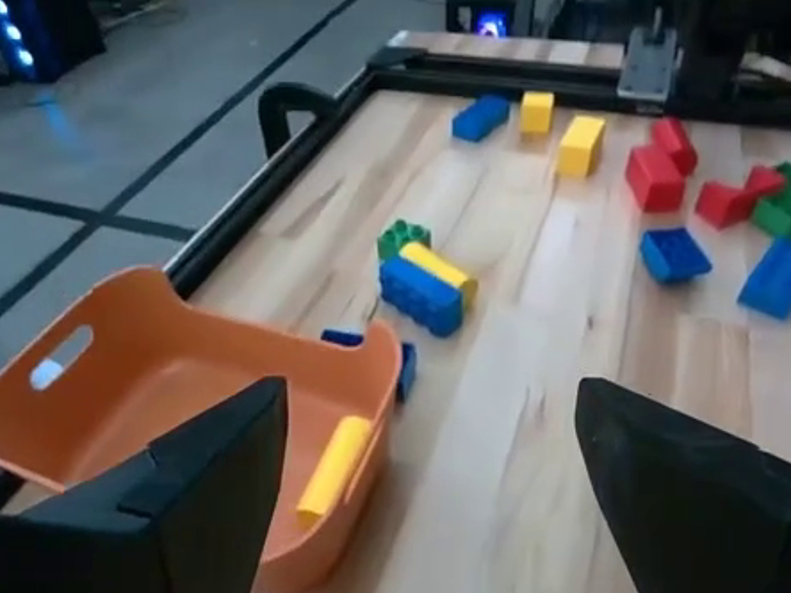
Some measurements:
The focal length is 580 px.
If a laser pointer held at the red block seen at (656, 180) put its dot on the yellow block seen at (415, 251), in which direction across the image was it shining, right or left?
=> left
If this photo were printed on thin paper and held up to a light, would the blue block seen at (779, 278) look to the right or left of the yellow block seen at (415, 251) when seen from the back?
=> left
